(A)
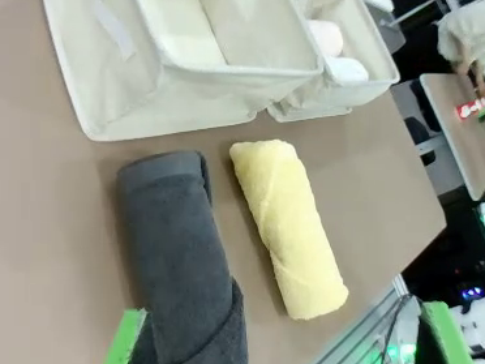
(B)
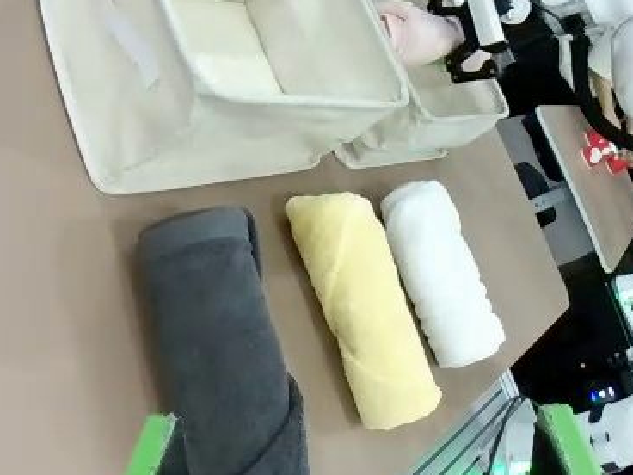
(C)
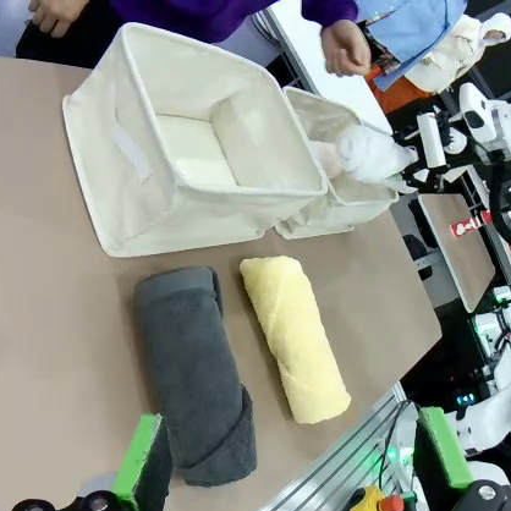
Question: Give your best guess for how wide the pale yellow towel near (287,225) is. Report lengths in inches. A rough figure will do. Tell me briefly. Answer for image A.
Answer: 3 inches or so.

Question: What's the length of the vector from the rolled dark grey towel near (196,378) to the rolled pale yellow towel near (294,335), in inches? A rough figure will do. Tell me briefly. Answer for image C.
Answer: roughly 7 inches

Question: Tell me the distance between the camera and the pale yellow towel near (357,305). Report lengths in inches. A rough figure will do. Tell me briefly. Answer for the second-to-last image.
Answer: Roughly 21 inches from the viewpoint.

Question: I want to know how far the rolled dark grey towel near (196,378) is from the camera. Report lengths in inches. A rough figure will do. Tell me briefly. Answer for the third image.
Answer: About 15 inches from the camera.

